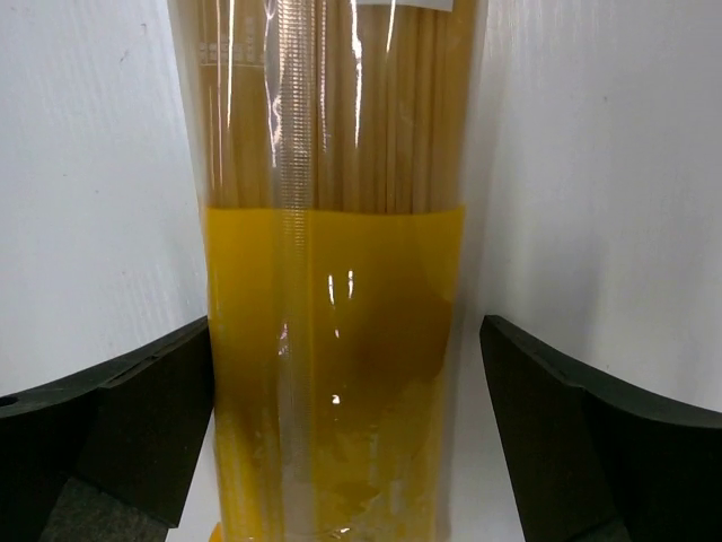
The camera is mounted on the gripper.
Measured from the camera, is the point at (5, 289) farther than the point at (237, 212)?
Yes.
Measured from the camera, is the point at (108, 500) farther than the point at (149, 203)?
No.
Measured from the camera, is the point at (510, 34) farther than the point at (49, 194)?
No.
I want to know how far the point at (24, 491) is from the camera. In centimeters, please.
6.5
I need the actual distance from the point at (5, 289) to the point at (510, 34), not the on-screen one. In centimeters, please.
19.5
